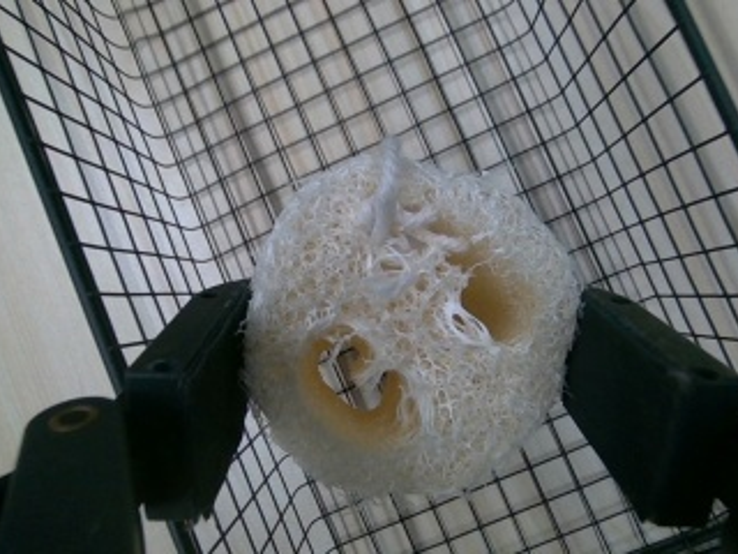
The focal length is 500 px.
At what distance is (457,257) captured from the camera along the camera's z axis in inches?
2.92

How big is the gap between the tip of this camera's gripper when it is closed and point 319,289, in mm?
43

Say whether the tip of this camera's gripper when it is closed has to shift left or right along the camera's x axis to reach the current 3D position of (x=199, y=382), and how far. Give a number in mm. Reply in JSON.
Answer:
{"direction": "left", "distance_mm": 29}

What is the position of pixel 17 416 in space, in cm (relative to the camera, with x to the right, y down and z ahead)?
(-14.2, 5.6, 19.7)

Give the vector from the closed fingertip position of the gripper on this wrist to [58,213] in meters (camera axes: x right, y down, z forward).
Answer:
(-0.078, -0.021, 0.002)

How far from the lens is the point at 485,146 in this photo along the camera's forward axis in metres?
0.186

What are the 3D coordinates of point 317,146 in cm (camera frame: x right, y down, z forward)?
(-2.0, -5.0, 19.0)

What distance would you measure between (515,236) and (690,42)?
0.254ft

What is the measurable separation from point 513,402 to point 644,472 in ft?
0.064

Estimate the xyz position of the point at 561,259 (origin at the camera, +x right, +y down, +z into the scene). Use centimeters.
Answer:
(2.9, -0.3, 7.7)

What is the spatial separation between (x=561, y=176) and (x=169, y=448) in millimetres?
164

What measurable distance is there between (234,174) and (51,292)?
8.8 cm

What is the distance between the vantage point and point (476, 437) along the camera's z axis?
0.075 metres

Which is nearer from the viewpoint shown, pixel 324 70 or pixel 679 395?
pixel 679 395

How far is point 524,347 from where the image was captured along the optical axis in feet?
0.247

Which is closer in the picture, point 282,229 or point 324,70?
point 282,229

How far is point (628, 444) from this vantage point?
7.4cm

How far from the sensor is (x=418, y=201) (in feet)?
0.238

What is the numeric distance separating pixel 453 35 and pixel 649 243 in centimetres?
10.5

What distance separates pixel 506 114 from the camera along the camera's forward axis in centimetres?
18.6

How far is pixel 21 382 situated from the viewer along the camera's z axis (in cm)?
19.8

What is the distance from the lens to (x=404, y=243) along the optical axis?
73 mm

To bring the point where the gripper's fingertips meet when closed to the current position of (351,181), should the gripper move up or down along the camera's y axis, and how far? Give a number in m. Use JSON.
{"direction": "up", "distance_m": 0.020}

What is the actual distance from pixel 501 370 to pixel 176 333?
0.049 m
